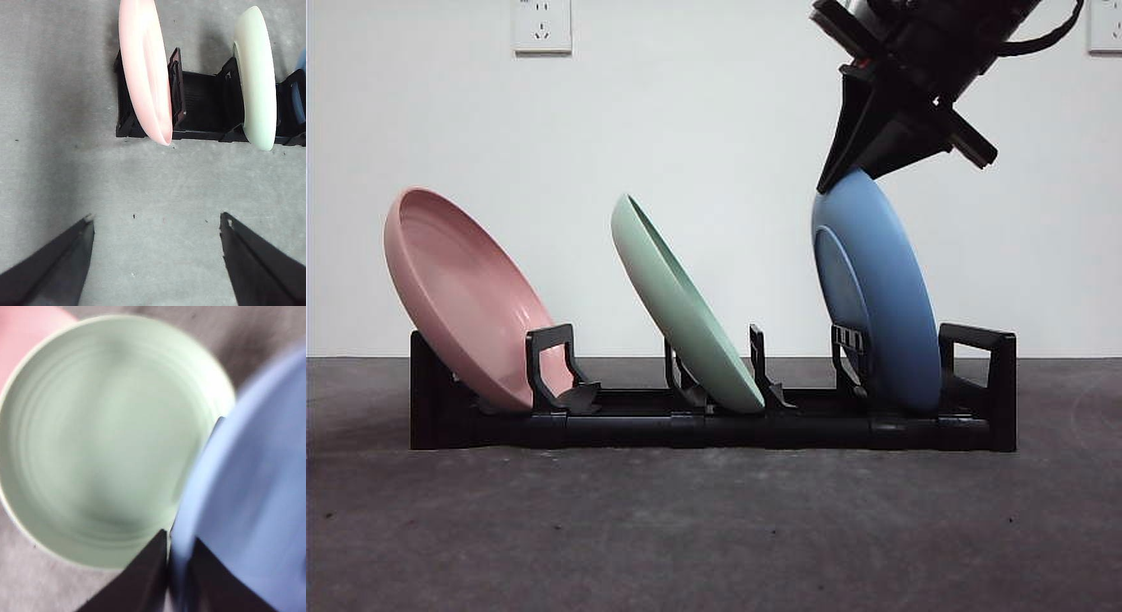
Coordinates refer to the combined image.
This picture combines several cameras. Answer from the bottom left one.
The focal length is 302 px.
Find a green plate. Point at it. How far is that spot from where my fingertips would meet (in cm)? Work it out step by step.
Where the fingertips would meet: pixel (176, 539), depth ≈ 12.3 cm
Green plate: pixel (105, 440), depth ≈ 25.5 cm
Forward = object depth - fingertip depth = 25.5 - 12.3 = 13.2 cm
Right of the fingertips ≈ -5.9 cm
Down from the fingertips ≈ -5.2 cm
Total distance = sqrt(forward^2 + right^2 + down^2) = sqrt(13.2^2 + (-5.9)^2 + (-5.2)^2) = 15.4 cm
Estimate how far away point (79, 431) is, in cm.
24.4
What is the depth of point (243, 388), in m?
0.30
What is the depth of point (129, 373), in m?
0.25
